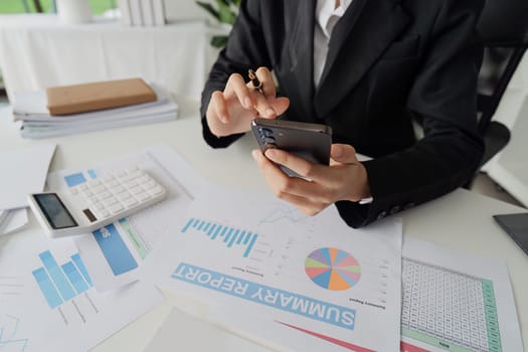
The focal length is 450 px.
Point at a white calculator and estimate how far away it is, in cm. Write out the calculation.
Pixel: (96, 202)
Opposite edges: (36, 217), (161, 185)
Size in pixels = √((161 - 36)² + (217 - 185)²) = 129 px
Actual size ≈ 18.9 cm
Depth = focal length · actual size / size in pixels = 450 · 18.9 / 129 = 65.9 cm
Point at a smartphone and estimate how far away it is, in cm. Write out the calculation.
Pixel: (295, 139)
Opposite edges: (251, 129), (330, 148)
Size in pixels = √((330 - 251)² + (148 - 129)²) = 81 px
Actual size ≈ 9.4 cm
Depth = focal length · actual size / size in pixels = 450 · 9.4 / 81 = 52.2 cm
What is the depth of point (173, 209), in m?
0.68
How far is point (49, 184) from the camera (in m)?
0.72
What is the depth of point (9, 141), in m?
0.83
